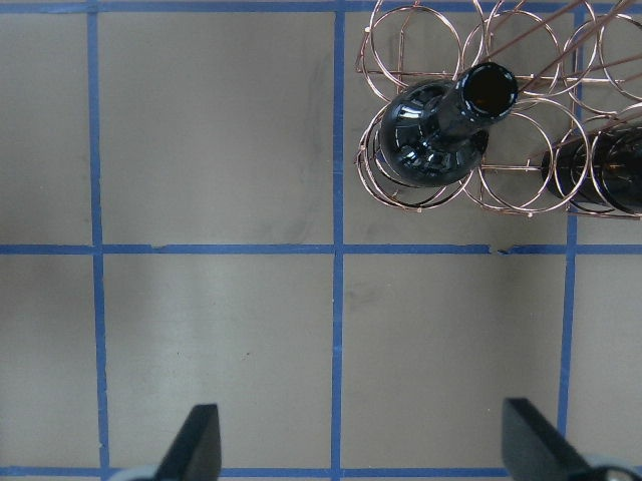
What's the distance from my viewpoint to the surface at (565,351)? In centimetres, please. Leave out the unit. 48.0
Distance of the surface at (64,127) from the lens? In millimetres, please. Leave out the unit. 460
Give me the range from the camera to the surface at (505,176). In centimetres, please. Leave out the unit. 46.5
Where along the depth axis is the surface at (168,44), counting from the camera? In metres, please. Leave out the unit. 0.454
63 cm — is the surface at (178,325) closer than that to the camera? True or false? true
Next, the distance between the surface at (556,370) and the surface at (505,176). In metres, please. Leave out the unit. 0.209
